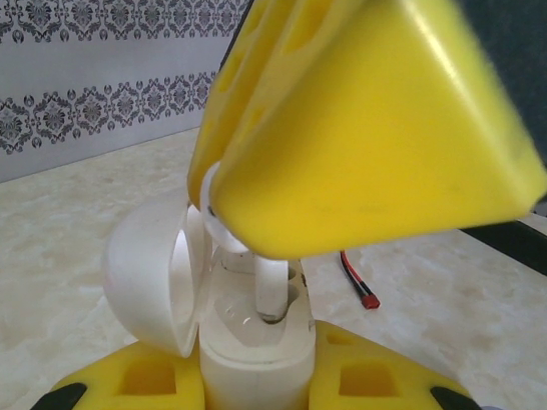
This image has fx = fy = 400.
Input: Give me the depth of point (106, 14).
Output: I'd estimate 0.534 metres.
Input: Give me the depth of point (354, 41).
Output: I'd estimate 0.038 metres.
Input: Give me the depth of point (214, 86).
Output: I'd estimate 0.088 metres.
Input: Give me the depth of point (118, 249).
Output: I'd estimate 0.065 metres.
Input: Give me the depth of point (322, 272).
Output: I'd estimate 0.405 metres.
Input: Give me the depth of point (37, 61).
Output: I'd estimate 0.477 metres.
